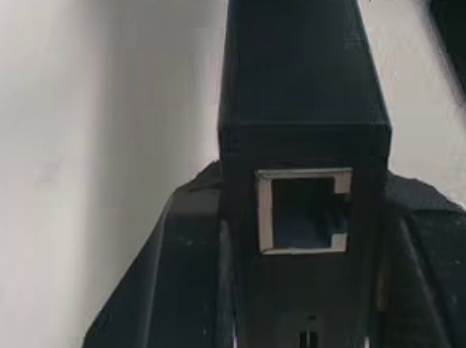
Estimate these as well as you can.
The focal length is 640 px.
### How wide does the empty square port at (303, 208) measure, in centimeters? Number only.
1.1

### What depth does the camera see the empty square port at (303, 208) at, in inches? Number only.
3.0

